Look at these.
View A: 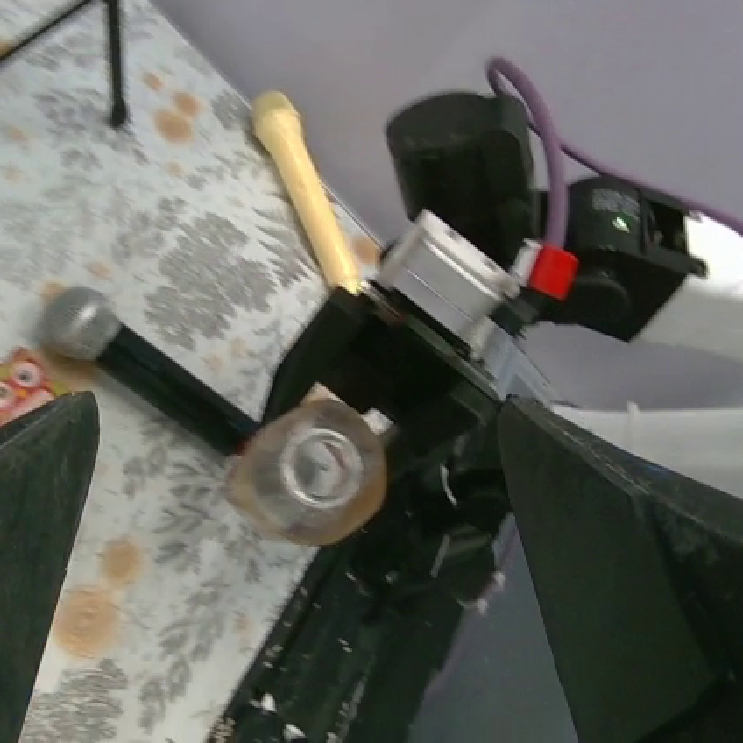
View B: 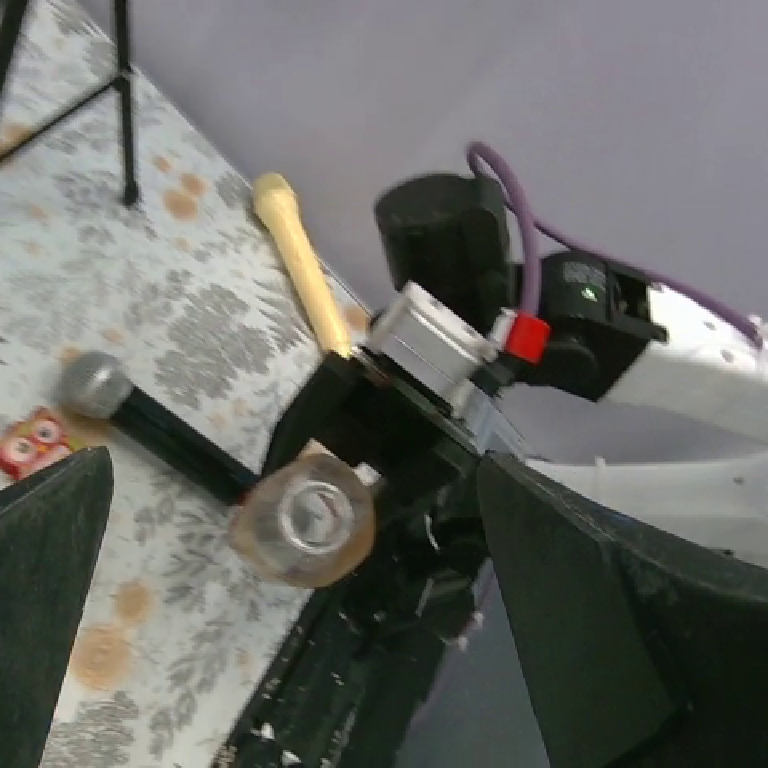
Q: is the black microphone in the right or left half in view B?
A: left
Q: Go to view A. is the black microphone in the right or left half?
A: left
